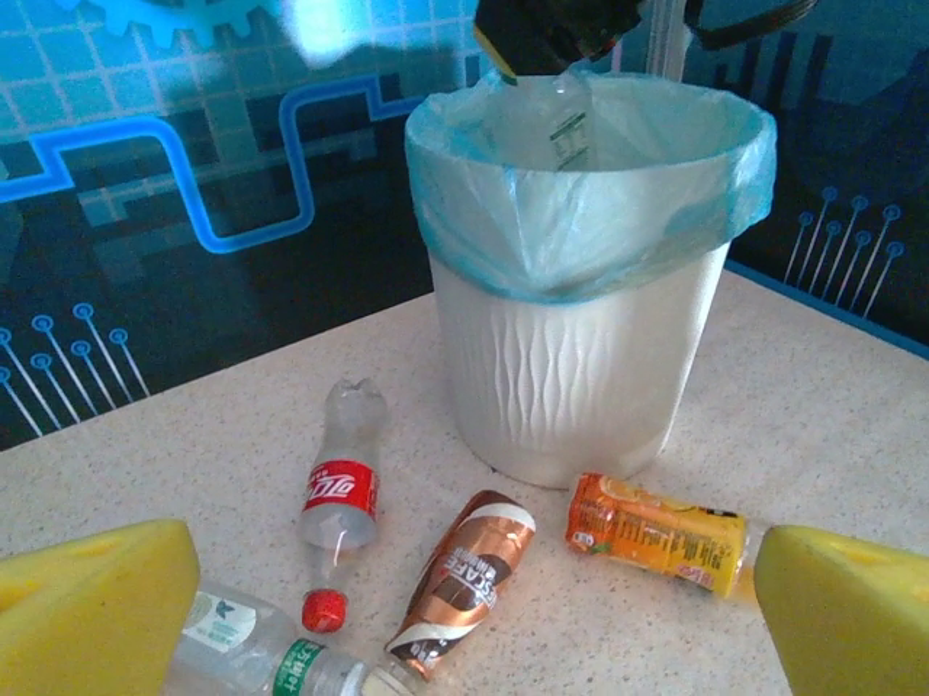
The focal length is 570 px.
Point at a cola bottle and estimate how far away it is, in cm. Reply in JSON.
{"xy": [341, 485], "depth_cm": 45.2}
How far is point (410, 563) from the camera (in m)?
0.46
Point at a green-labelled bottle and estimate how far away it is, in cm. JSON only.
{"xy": [269, 660], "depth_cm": 36.0}
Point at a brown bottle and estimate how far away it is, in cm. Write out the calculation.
Location: (465, 573)
Opposite edges: (418, 584), (479, 621)
Span in pixels = sqrt((479 - 418)^2 + (621 - 584)^2) = 71 px
True span ≈ 4.9 cm
Distance = focal length * true span / span in pixels = 570 * 4.9 / 71 = 39.3 cm
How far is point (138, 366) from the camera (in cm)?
63.1
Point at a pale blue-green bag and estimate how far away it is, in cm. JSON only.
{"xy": [582, 232], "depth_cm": 33.7}
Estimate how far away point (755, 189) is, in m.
0.36
